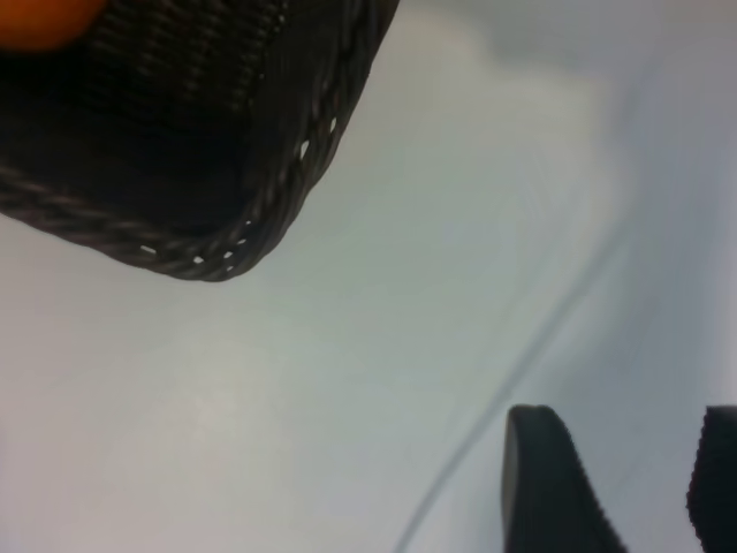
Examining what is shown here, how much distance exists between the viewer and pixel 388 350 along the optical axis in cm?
32.4

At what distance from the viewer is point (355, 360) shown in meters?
0.324

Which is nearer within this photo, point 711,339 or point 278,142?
point 278,142

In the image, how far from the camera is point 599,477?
1.130ft

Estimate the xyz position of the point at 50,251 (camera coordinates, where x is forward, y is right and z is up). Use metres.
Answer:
(0.303, -0.163, 0.006)

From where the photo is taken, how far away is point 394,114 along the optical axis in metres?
0.303

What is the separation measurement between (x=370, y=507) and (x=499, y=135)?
21.9 cm

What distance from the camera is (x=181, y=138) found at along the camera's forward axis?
295 mm

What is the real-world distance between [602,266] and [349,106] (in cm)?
17.9

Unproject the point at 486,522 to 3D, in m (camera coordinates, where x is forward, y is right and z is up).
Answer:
(0.345, 0.066, -0.150)

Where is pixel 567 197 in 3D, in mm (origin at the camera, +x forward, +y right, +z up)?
(316, 104, 35)

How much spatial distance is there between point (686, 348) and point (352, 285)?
7.52 inches

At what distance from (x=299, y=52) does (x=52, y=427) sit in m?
0.236

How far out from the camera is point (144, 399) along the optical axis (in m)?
0.320

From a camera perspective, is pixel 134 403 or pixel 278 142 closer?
pixel 278 142

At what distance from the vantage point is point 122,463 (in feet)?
1.067

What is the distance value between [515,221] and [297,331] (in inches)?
5.14

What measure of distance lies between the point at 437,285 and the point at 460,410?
0.241 feet

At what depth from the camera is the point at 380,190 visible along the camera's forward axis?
30.9cm

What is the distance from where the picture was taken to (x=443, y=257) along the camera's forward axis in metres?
0.317

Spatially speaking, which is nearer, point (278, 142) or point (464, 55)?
point (278, 142)
